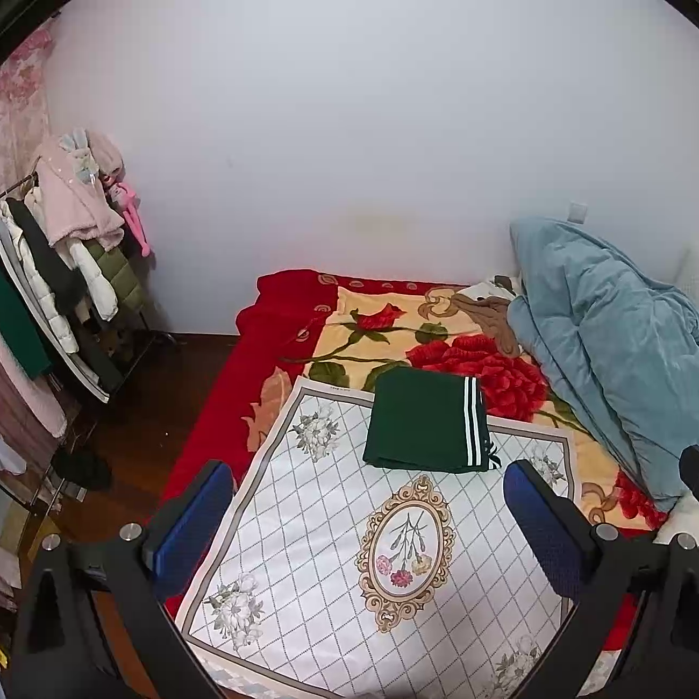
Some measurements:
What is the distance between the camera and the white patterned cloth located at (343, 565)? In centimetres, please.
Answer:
60.4 cm
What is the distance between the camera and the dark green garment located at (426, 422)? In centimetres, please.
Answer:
84.6 cm
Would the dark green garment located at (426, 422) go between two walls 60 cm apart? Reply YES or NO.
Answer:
YES
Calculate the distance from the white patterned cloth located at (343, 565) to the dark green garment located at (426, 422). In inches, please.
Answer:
16.3 in
